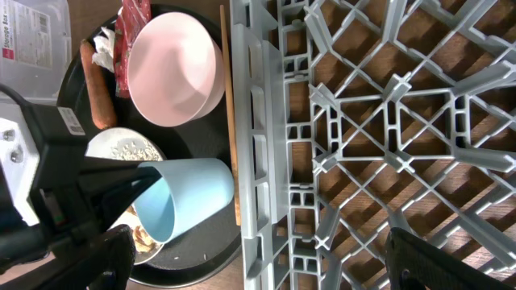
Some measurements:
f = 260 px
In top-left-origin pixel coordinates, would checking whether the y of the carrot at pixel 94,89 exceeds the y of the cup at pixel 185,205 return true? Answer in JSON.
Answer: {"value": "no"}
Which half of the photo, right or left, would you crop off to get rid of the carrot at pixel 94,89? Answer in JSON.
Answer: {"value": "left"}
